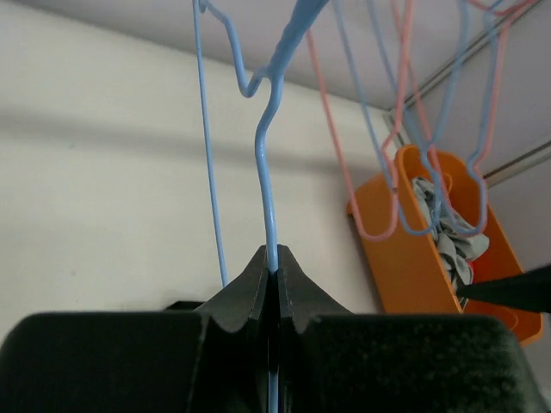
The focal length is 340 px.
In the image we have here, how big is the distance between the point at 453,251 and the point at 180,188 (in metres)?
0.475

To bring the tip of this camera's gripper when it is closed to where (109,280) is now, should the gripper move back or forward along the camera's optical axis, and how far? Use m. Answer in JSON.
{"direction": "forward", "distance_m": 0.271}

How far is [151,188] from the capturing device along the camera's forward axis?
0.505 metres

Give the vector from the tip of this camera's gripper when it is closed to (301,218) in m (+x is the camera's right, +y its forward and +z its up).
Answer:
(0.048, 0.491, 0.005)

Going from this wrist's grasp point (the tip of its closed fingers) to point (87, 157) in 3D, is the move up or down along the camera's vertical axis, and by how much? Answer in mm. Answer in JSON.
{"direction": "up", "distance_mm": 93}

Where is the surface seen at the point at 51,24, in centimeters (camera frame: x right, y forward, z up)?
(-36.2, 53.5, 30.0)

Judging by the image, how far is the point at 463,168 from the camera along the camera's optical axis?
0.743 m

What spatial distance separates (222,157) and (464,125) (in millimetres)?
702

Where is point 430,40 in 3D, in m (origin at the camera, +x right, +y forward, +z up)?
(0.382, 0.836, 0.428)

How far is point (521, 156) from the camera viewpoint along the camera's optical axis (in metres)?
0.725

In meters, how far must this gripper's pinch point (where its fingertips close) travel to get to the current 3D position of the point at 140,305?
0.341

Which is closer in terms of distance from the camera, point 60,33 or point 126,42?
point 60,33

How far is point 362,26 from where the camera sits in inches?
29.38

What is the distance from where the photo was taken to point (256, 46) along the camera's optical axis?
72.9 cm

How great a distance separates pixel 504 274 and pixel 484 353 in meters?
0.803

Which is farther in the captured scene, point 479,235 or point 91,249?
point 479,235

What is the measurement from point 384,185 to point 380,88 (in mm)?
445

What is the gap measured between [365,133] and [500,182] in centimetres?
33.9

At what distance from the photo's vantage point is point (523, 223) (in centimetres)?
78.1

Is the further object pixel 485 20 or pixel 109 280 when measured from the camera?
pixel 485 20

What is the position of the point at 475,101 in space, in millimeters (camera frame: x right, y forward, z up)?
(533, 899, 295)

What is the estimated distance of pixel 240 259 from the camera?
1.746 feet

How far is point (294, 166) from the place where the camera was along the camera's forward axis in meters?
0.692

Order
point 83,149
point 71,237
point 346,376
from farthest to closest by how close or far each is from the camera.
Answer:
point 83,149
point 71,237
point 346,376

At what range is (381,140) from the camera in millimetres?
935

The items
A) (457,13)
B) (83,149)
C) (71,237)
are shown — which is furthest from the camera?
(457,13)

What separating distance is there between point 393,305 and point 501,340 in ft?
2.069
